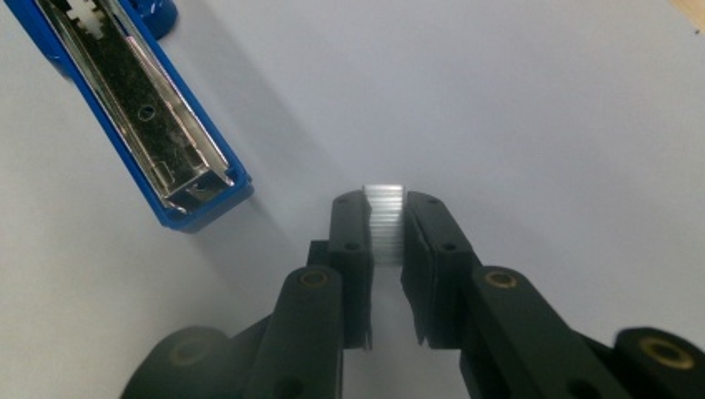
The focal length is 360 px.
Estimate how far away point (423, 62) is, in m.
0.140
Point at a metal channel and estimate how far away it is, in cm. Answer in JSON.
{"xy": [180, 158], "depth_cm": 9.1}
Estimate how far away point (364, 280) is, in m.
0.075
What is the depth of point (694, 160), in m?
0.134
